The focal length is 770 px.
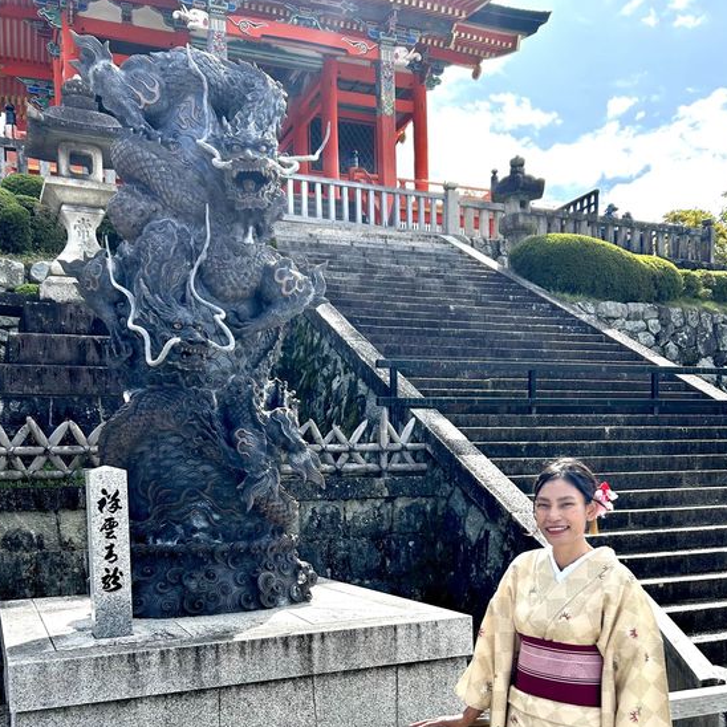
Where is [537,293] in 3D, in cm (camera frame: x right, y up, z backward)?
(301, 120, -1327)

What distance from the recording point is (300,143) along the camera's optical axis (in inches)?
837

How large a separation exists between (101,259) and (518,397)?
218 inches

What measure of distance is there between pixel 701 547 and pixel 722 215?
26.7 metres

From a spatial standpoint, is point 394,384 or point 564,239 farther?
point 564,239

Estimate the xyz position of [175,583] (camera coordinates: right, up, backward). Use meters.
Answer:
(-1.10, -1.28, -4.44)

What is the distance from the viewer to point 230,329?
494 centimetres

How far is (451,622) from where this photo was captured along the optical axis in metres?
4.13

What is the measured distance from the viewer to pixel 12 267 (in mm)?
9697

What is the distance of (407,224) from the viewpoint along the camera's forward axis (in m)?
16.4

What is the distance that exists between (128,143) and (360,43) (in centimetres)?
1450

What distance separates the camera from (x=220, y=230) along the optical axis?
5.06 metres

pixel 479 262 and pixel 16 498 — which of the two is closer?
pixel 16 498

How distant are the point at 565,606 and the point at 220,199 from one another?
366 centimetres

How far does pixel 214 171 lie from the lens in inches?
198

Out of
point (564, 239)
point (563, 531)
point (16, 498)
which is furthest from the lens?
point (564, 239)

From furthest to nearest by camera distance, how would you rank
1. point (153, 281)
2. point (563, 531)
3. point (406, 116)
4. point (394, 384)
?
point (406, 116), point (394, 384), point (153, 281), point (563, 531)

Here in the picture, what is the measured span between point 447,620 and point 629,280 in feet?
38.4

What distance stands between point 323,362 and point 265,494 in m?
5.16

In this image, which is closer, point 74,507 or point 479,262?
point 74,507

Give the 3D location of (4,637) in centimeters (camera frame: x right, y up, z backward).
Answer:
(-193, -148, -409)

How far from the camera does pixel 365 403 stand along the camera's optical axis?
8.62 metres

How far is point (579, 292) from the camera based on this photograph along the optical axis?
14.1 metres
